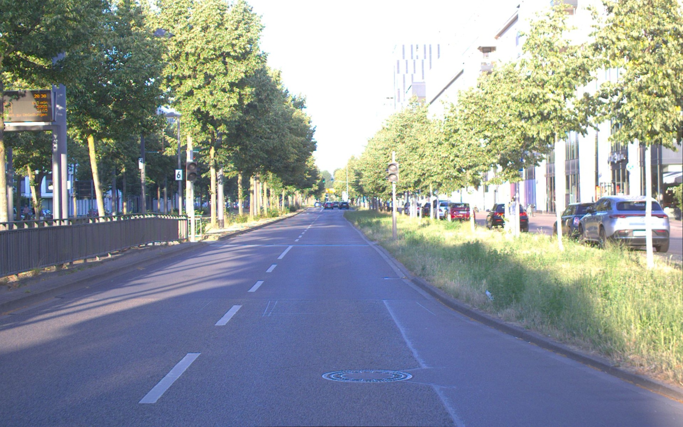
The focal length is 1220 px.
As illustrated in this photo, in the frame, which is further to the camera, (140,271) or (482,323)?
(140,271)

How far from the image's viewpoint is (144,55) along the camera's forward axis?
30.0 meters

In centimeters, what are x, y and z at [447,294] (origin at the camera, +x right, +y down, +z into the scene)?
(174, 136, 1956)

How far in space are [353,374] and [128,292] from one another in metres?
10.6

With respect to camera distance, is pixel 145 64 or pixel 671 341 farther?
pixel 145 64

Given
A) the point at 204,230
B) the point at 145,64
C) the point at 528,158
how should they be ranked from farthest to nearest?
the point at 204,230
the point at 528,158
the point at 145,64

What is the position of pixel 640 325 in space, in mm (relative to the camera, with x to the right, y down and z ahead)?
(3172, 1221, 12842)

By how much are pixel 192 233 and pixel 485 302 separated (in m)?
25.8

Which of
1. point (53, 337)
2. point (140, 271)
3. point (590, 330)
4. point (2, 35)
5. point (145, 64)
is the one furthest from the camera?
point (145, 64)

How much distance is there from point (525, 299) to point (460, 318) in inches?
36.6

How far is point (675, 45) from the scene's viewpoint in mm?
22993

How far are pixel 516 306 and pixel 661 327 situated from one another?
3.74m

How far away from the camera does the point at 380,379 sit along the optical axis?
1040 cm

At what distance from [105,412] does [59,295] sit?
10.9m

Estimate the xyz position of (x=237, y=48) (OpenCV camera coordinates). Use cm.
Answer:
(-405, -635, 4841)

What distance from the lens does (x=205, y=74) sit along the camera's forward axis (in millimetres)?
50080

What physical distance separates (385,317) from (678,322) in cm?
492

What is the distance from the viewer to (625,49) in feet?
73.9

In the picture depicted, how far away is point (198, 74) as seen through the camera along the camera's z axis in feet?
168

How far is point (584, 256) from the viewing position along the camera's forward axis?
28450 mm

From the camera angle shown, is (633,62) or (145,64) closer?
(633,62)

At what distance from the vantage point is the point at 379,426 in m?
8.19

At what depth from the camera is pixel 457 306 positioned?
18257 millimetres
